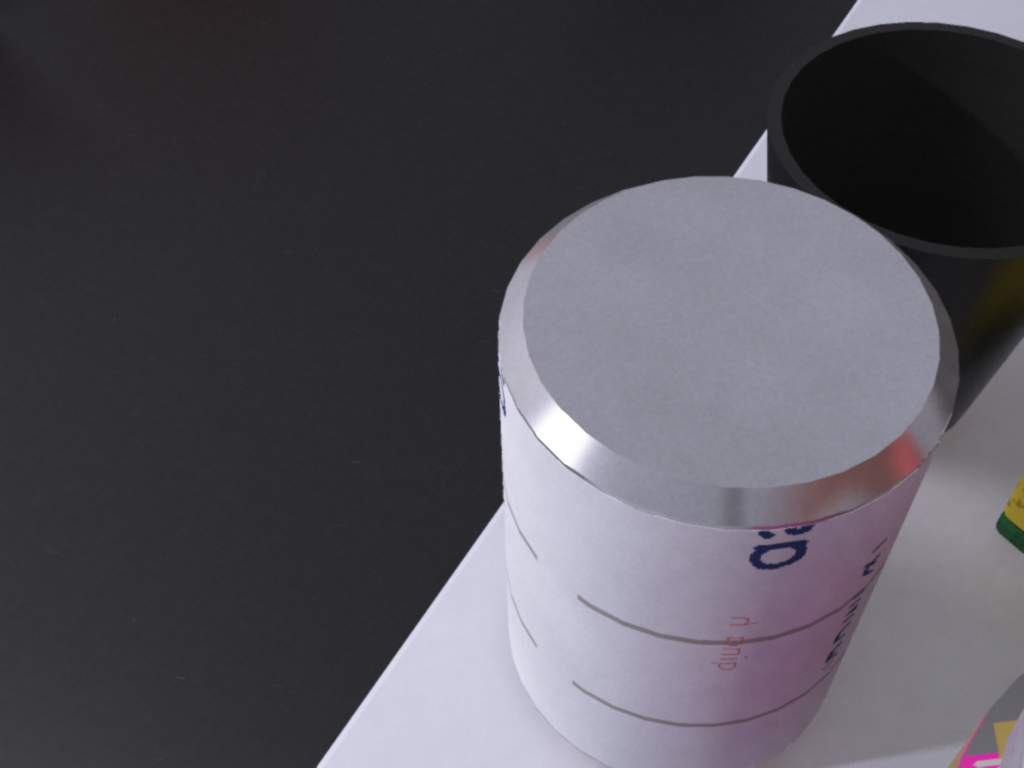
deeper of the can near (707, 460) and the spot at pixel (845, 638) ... the spot at pixel (845, 638)
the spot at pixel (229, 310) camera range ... 1.370 meters
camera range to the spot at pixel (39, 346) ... 1.341 meters
